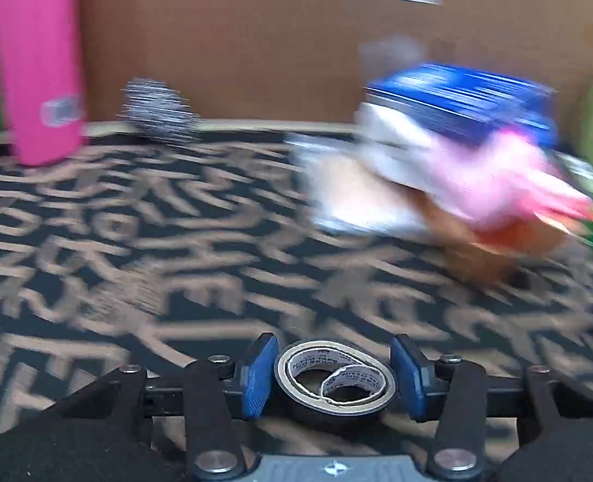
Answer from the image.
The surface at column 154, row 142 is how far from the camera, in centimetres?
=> Roughly 29.6 cm
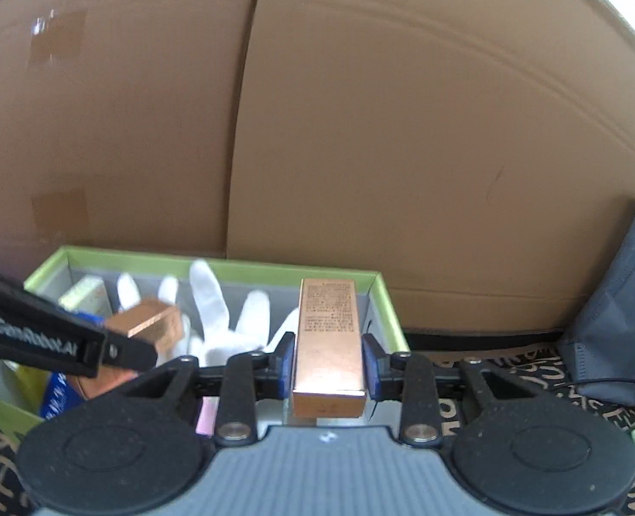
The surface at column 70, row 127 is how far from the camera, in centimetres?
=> Roughly 18.3 cm
